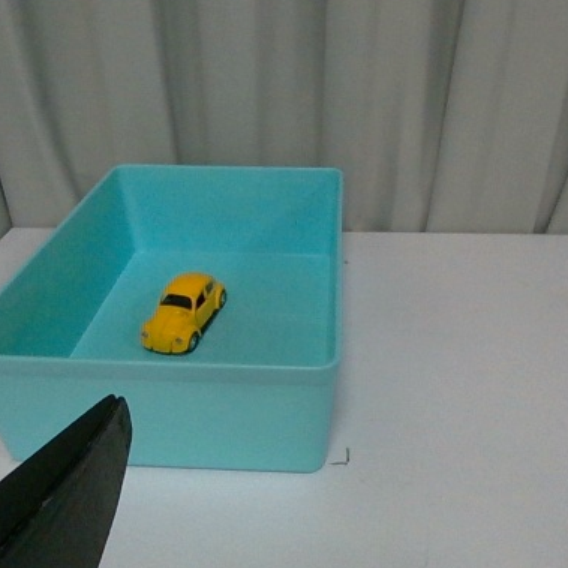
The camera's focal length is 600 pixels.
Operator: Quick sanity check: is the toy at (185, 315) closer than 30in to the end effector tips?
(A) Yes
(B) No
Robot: A
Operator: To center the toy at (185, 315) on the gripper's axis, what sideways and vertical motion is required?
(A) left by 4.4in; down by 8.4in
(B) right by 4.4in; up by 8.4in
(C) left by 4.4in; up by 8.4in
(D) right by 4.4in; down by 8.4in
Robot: A
